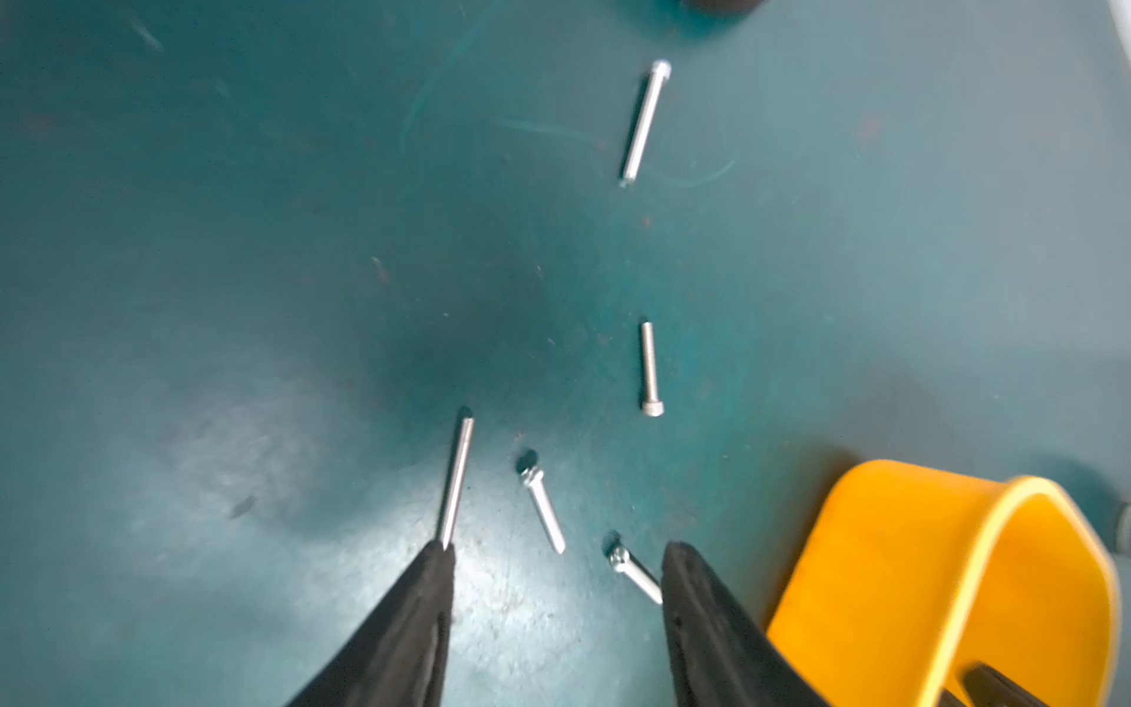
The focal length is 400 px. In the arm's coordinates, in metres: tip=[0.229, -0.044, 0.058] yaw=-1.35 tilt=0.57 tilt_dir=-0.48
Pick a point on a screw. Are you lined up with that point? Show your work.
Screw: at (532, 477)
Where the gripper would land: (508, 490)
Error right in the image ≈ 0.008 m
Error up in the image ≈ 0.004 m
Image right, in the arm's axes = (cos(yaw), sin(yaw)) = (cos(-1.35), sin(-1.35)) = (0.219, -0.976)
Image up, in the arm's axes = (-sin(yaw), cos(yaw)) = (0.976, 0.219)
Move = error right × image right + error up × image up = 0.008 × (0.219, -0.976) + 0.004 × (0.976, 0.219) = (0.006, -0.007) m
New position = tip + move = (0.229, -0.044) + (0.006, -0.007) = (0.235, -0.051) m
Distance to move = √(0.006² + (-0.007)²) = 0.009 m
Lined up (within 0.02 m)? 0.009 < 0.02, so yes
